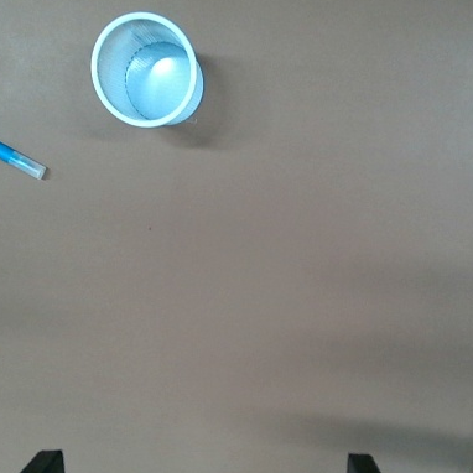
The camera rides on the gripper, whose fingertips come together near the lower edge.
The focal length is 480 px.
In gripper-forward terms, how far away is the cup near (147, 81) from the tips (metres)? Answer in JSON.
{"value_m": 0.345}

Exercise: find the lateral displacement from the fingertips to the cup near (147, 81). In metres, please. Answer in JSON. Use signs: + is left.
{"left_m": 0.082}

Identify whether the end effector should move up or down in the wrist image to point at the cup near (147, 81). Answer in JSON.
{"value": "up"}

